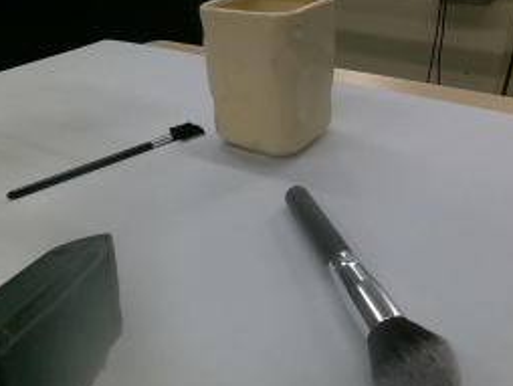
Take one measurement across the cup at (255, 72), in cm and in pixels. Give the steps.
True size ≈ 9.5 cm
Endpoints: (209, 72), (332, 72)
Size in pixels = 332 - 209 = 123 px
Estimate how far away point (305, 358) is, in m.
0.198
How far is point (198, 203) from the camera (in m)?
0.303
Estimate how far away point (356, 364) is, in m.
0.194
